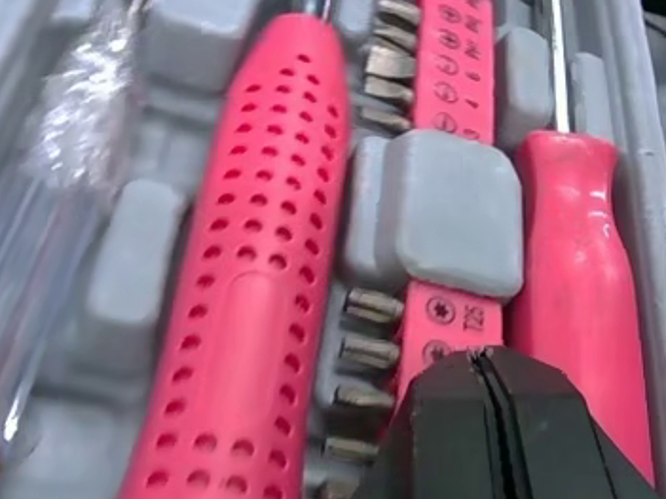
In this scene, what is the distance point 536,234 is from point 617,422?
0.035 metres

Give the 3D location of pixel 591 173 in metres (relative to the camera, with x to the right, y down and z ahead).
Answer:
(0.046, -0.014, 0.130)

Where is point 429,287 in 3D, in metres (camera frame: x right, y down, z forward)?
(0.015, 0.006, 0.112)

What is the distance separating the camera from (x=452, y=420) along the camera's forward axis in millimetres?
70

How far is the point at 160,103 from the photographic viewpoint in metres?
0.128

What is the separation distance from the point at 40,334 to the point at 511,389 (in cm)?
6.0

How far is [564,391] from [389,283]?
4.5cm

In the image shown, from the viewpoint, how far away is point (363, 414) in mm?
104

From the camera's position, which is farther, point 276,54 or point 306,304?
point 276,54

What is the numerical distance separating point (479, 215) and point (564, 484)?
2.47 inches

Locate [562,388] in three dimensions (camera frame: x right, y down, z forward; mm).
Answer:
(24, 14, 74)

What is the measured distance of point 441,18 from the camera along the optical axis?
0.497ft

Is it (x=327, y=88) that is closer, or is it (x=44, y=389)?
(x=44, y=389)

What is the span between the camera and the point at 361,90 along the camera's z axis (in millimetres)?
143

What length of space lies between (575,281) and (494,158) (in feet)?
0.086

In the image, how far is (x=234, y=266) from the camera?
0.106 m

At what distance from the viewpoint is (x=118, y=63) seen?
122mm

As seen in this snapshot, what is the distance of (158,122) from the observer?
0.412 feet

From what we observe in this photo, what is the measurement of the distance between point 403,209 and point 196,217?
0.031 m

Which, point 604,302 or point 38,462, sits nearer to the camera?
point 38,462

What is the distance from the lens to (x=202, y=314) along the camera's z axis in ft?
0.343
